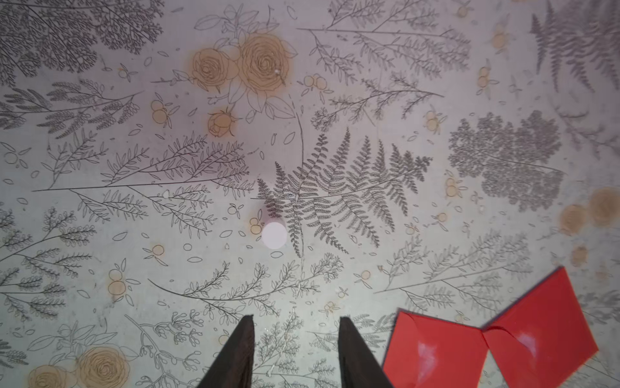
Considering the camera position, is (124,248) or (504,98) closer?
(124,248)

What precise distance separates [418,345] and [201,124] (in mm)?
266

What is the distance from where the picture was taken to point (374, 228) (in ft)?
0.630

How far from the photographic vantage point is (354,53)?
176 millimetres

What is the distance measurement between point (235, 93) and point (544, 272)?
1.092ft

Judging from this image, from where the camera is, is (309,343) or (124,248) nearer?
(124,248)

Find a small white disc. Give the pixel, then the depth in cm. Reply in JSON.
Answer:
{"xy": [274, 235], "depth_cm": 16.2}

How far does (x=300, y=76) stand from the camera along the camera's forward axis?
0.173 m

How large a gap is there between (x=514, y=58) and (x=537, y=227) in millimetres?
150

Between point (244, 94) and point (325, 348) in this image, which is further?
point (325, 348)

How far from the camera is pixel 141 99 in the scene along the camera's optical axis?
0.160 m

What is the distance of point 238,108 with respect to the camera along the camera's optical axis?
0.170 m

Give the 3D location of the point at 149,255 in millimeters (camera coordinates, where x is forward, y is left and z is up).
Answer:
(171, 120, -40)

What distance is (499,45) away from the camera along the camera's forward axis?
0.622 ft

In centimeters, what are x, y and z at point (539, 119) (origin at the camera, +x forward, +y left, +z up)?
(20.1, -21.9, 7.1)

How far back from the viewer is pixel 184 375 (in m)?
0.181

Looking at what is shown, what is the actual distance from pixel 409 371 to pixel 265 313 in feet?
0.494

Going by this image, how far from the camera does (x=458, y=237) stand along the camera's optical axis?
20.3 cm
